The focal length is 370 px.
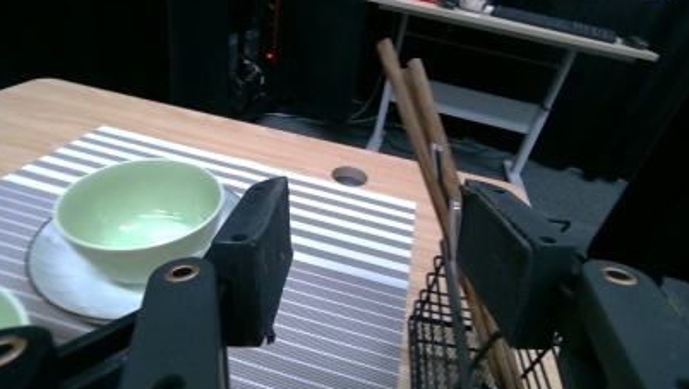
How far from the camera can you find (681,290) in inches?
52.10

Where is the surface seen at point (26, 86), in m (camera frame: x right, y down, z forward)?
(-0.505, -0.172, 0.586)

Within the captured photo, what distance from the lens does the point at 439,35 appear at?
1.812 m

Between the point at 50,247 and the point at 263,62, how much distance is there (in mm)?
1814

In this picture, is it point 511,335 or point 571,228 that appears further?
point 571,228

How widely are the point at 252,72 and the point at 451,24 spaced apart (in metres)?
0.993

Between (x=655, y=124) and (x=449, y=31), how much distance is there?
44.38 inches

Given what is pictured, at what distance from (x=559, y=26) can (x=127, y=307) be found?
1581 mm

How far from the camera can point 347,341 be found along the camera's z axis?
302 millimetres

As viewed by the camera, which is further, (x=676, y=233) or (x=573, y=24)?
(x=573, y=24)

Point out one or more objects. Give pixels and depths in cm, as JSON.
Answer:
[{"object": "chopsticks", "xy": [427, 151], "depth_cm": 20.5}, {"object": "basket", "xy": [444, 350], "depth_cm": 27.6}]

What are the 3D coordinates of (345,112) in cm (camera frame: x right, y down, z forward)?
(0.4, -39.1, 177.2)

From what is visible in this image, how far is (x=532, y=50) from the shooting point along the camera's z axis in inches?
68.18

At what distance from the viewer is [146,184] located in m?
0.344

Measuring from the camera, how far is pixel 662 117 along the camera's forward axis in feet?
5.963

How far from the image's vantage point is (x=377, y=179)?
1.684 feet

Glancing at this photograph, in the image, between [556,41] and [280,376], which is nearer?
[280,376]

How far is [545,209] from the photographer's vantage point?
1712 millimetres
